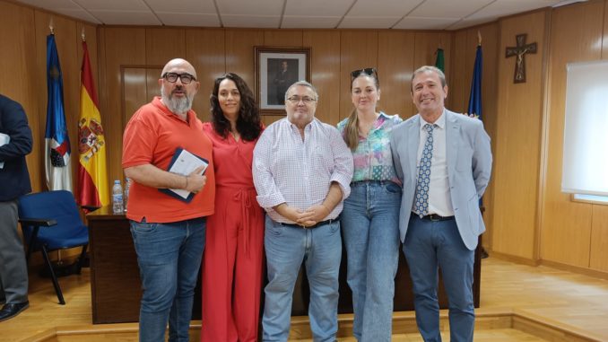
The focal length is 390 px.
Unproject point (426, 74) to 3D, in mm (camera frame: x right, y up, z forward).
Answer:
(628, 497, 2004)

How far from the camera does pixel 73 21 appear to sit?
4332mm

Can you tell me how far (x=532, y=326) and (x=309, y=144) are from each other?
215 cm

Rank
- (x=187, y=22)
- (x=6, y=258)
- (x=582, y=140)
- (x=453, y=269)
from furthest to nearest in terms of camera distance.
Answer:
(x=187, y=22)
(x=582, y=140)
(x=6, y=258)
(x=453, y=269)

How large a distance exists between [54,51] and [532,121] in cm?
494

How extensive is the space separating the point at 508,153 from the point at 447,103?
1.12 meters

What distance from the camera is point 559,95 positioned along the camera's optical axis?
3.96 metres

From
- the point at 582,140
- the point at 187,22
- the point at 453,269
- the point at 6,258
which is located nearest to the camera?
the point at 453,269

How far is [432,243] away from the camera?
2.05 meters

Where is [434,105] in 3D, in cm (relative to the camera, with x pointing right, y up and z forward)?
(67, 34, 201)

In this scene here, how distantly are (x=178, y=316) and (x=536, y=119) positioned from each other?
3.90m

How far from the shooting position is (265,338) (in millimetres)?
2117

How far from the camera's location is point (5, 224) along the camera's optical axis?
271 centimetres

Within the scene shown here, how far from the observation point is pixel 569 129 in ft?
12.7

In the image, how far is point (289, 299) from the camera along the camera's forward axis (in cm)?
212

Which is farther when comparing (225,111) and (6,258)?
(6,258)

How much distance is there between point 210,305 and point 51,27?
3.40m

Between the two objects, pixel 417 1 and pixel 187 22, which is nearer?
pixel 417 1

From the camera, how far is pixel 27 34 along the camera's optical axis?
3779mm

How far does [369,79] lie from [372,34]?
317cm

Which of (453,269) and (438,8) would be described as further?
(438,8)

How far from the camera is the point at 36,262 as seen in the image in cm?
387

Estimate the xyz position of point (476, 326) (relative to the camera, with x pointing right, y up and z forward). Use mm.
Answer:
(1253, -1126, 2834)
